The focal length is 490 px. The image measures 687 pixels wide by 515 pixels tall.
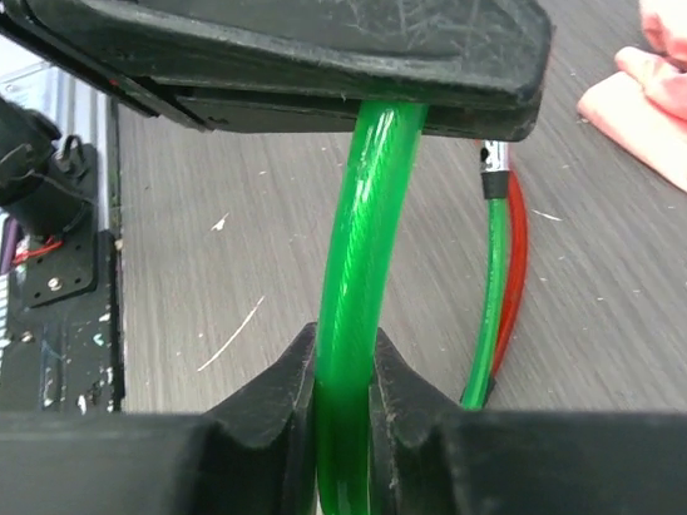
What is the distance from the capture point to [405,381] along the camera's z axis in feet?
0.318

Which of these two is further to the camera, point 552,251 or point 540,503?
point 552,251

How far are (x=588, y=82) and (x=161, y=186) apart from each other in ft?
1.445

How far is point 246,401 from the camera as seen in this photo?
0.086 metres

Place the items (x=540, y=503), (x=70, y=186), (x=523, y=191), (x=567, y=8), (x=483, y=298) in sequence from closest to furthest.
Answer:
(x=540, y=503), (x=483, y=298), (x=523, y=191), (x=70, y=186), (x=567, y=8)

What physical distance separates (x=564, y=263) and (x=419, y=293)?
0.116m

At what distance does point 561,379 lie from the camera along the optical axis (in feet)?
1.103

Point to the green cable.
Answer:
(355,233)

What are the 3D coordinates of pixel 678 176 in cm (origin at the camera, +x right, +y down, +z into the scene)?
(27.3, -6.6, 39.5)

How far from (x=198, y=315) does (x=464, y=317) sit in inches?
8.75

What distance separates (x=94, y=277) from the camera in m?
0.458

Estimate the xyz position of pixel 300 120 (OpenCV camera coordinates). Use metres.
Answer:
(-0.009, -0.029, 0.107)

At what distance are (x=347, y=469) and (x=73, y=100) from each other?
0.670m

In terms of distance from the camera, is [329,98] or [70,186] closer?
[329,98]

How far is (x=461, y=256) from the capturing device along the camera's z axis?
1.323 ft

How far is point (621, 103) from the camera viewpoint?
431 mm

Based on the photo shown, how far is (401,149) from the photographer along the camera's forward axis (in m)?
0.088

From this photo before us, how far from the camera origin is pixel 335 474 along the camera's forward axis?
0.339ft
